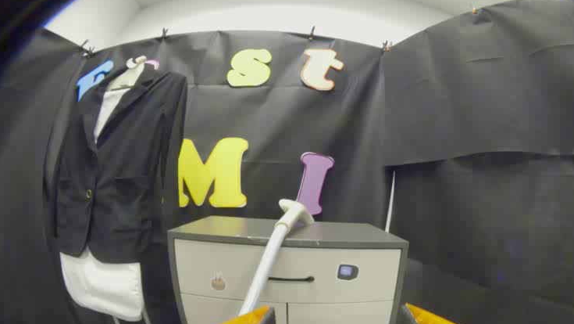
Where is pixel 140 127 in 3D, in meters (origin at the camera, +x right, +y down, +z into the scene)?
(-0.426, -0.137, 0.624)

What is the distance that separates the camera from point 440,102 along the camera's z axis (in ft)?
2.295

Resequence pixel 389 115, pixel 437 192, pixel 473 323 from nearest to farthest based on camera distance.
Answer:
pixel 473 323, pixel 437 192, pixel 389 115

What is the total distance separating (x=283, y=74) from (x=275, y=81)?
53mm

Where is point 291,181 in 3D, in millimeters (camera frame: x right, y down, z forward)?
(19, 93, 1036)

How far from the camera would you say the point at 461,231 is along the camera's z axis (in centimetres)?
57.2

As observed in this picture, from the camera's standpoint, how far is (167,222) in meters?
0.602

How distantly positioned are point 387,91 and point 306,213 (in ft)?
2.453

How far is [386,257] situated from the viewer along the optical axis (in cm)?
46.7

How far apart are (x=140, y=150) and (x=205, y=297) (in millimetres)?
458

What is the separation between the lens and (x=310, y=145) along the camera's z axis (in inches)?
41.64

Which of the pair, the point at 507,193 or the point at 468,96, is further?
the point at 468,96

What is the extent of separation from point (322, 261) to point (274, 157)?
0.638 metres

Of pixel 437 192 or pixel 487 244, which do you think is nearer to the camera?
pixel 487 244

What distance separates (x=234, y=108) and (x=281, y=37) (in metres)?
0.501

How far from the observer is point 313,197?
103.6 cm

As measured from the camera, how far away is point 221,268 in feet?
1.530

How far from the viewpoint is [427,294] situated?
633mm

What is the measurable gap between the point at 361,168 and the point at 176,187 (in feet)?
2.429

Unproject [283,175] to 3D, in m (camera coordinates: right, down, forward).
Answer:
(-0.013, 0.063, 1.037)

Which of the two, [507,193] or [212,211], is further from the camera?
[212,211]

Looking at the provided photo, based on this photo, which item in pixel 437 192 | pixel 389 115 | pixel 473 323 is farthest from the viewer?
pixel 389 115

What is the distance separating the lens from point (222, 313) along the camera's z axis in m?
0.450
